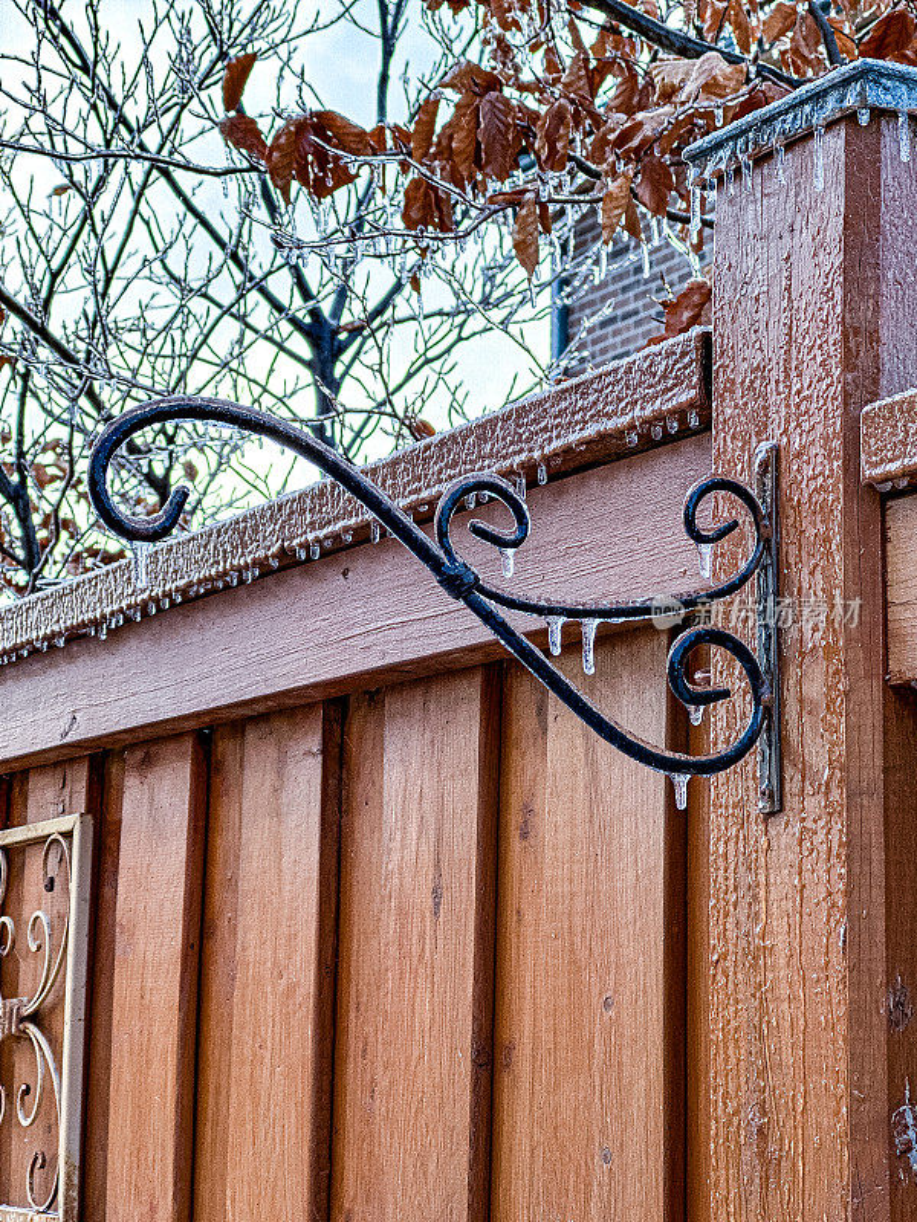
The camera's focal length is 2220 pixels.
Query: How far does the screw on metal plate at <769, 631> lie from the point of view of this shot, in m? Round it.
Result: 1.25 m
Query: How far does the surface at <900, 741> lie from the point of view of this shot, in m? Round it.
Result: 1.20 m
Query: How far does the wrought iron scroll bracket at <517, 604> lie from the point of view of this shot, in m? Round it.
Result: 1.17 m
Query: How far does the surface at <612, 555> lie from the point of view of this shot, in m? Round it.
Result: 1.37 m
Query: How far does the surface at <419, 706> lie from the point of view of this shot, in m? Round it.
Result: 1.57 m
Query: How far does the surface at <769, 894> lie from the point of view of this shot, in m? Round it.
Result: 1.23 m
